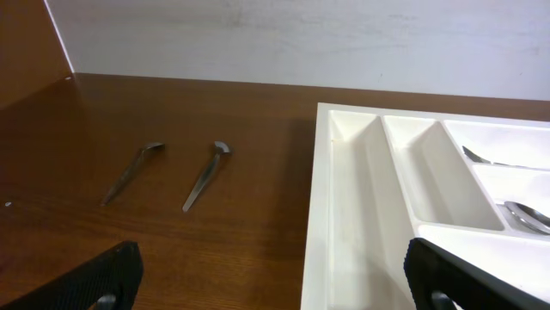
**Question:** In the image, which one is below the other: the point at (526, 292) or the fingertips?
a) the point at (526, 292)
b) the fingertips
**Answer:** a) the point at (526, 292)

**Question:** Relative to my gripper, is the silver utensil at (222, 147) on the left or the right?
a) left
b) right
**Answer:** a) left

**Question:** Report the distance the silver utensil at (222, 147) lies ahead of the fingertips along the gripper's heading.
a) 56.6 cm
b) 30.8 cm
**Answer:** b) 30.8 cm

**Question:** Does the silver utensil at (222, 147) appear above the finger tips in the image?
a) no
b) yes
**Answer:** b) yes

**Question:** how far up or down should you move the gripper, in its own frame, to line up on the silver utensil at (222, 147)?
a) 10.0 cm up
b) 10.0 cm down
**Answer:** b) 10.0 cm down

